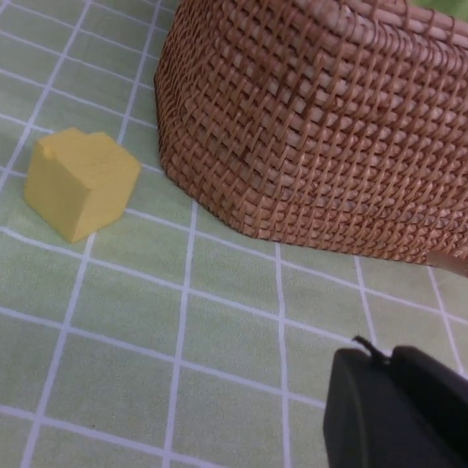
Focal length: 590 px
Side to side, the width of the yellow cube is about 54 mm.
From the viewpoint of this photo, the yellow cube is 245 mm away.
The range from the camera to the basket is 262 mm.
